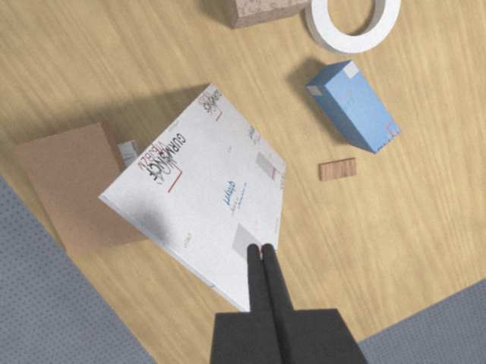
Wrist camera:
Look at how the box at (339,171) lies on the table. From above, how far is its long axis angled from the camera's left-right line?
Approximately 9 degrees.
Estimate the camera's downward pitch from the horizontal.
Approximately 72 degrees.
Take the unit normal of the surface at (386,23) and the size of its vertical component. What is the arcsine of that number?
Approximately 90 degrees.
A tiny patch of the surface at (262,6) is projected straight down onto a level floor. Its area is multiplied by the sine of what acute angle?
Approximately 90 degrees.
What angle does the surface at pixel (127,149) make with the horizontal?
Approximately 0 degrees.
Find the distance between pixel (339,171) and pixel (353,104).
Approximately 4.7in.
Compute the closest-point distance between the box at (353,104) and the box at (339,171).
Approximately 0.8in.
